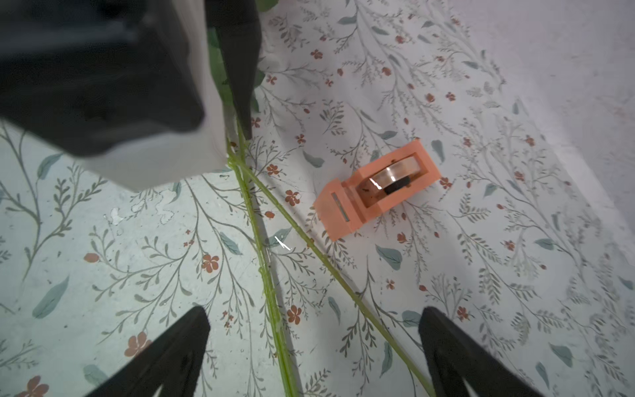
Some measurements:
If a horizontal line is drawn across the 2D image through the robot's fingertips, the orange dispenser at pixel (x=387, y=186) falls above it.
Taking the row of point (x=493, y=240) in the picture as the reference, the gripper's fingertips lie below it.
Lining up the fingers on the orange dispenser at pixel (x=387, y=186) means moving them 6 cm right and 0 cm up.
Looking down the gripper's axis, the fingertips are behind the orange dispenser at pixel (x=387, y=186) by 12 cm.
